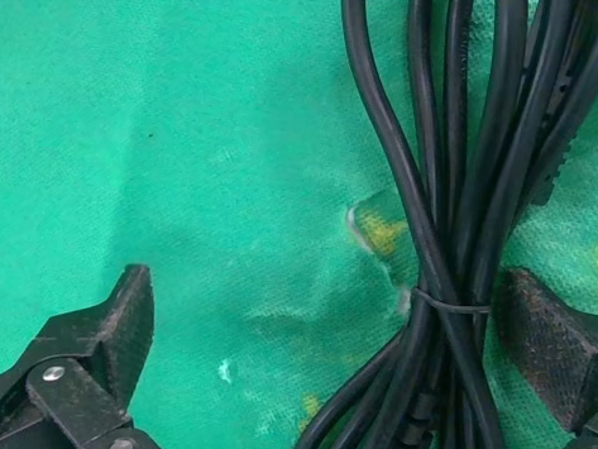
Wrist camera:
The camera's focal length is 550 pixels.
> What's the depth to the point at [67, 407]?
Depth: 96 mm.
> What's the as-the-crow-flies distance from the coil seen at [457, 197] to the point at [110, 51]?
~120 mm
> What's the depth to the coil seen at [457, 197]?
Depth: 138 mm.
> How much is the distance from the point at [162, 52] to the point at [352, 200]?
Roughly 76 mm in a straight line.
> Is the point at [555, 362] or the point at [254, 55] the nearer one?
That's the point at [555, 362].
> What distance is the point at [110, 51] from the camera at?
I'd estimate 181 mm.
> Is the point at [352, 200] less than 100 mm out from the lens? Write 1 for yes and 0 for no.
0
> what is distance between the point at [555, 362] and the point at [67, 407]
Roughly 104 mm in a straight line.
